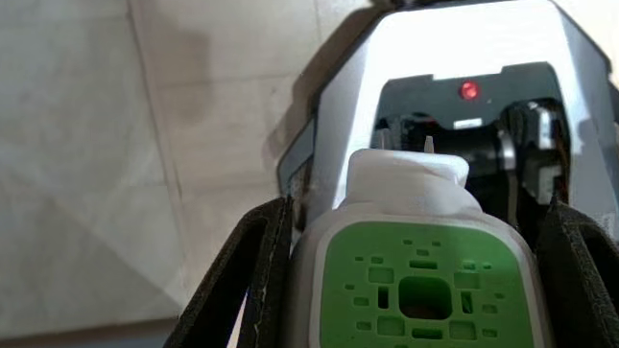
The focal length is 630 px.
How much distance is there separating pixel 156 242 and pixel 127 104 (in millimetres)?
282

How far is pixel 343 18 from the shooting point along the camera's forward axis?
3.621 feet

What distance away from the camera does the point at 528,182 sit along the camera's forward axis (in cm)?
100.9

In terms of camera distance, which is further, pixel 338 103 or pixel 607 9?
pixel 607 9

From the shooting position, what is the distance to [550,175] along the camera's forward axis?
1003mm

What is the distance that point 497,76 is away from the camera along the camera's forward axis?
0.916 meters

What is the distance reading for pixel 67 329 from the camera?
1355mm

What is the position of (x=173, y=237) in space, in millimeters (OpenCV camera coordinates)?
(-270, 130, 1271)

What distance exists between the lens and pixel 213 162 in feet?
3.964

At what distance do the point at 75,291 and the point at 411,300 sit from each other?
4.375ft

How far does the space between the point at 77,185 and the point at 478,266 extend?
3.987 feet

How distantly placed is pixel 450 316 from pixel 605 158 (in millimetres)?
974

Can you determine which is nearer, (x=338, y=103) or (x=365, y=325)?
(x=365, y=325)

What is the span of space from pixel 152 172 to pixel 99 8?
0.301 m

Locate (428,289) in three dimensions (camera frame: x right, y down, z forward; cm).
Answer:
(2.0, 2.0, 10.4)

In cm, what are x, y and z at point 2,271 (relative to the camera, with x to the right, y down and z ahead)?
(-61.7, 20.1, 129.8)

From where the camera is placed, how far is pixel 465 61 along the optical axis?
90.8 cm

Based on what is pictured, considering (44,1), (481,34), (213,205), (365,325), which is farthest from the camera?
(213,205)

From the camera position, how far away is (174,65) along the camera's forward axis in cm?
113.4

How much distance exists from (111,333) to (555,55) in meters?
1.025

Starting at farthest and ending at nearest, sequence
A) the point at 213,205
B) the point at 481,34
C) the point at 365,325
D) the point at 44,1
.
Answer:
the point at 213,205 > the point at 44,1 > the point at 481,34 > the point at 365,325

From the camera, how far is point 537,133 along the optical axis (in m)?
0.981

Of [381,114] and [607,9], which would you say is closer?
[381,114]
